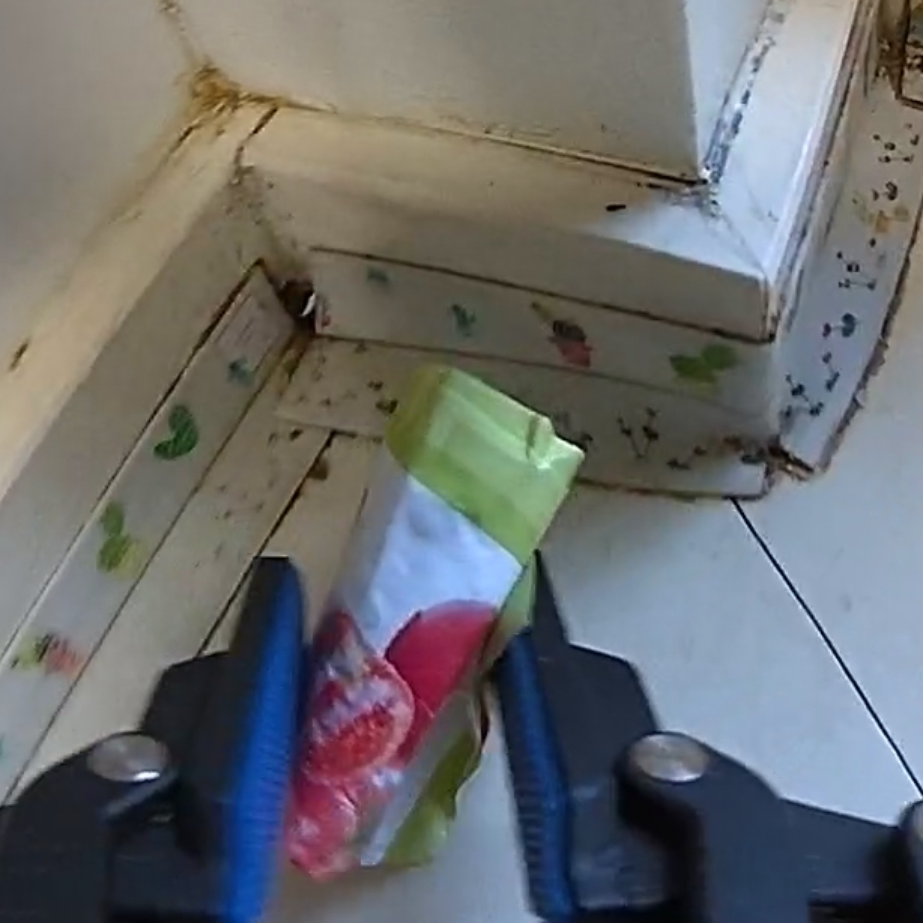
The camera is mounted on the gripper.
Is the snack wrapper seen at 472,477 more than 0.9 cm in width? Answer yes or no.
Yes
